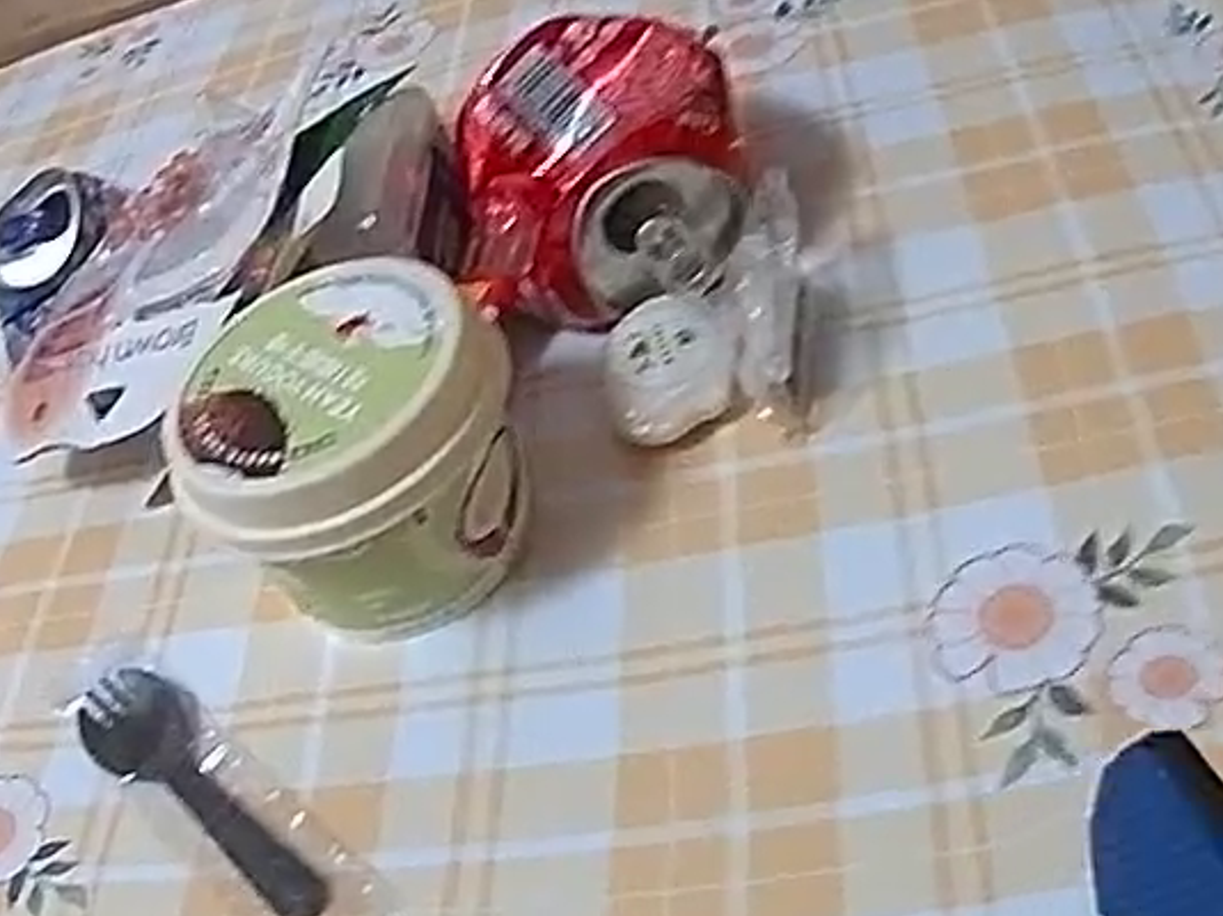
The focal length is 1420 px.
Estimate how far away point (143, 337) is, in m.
0.42
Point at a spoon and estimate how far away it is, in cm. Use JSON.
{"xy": [143, 731], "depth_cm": 35.6}
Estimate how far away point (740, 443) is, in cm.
36.6
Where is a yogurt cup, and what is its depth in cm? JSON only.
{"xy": [333, 440], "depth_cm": 31.7}
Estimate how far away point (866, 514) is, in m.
0.33
